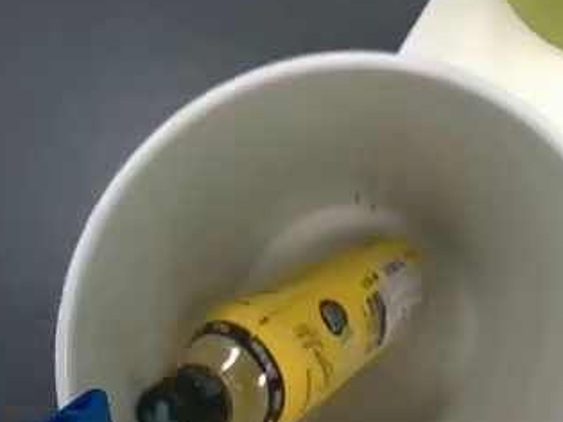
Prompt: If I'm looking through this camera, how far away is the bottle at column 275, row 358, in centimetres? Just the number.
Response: 29.9

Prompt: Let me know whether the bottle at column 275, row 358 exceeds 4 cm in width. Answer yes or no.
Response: yes

